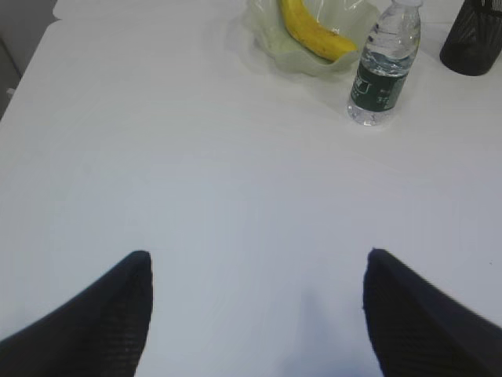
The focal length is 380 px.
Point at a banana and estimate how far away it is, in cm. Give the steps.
Position in the image: (328, 45)
Edge pixels: (302, 44), (319, 23)
Size in pixels = sqrt((319 - 302)^2 + (44 - 23)^2) = 27 px
Actual size ≈ 4.0 cm
Distance from the camera = focal length * actual size / size in pixels = 380 * 4.0 / 27 = 56.3 cm
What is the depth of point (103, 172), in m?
0.456
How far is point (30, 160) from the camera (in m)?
0.465
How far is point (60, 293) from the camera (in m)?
0.367
